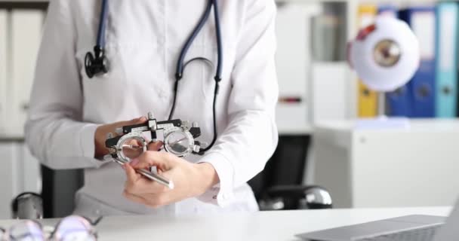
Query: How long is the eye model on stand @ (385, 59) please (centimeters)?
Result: about 25.2 centimeters
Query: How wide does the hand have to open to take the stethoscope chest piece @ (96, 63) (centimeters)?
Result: about 4.8 centimeters
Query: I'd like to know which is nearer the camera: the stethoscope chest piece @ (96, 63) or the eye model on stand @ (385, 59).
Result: the stethoscope chest piece
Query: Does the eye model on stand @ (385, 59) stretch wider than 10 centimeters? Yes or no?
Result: yes
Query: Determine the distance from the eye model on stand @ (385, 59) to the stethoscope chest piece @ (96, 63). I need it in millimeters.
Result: about 902 millimeters
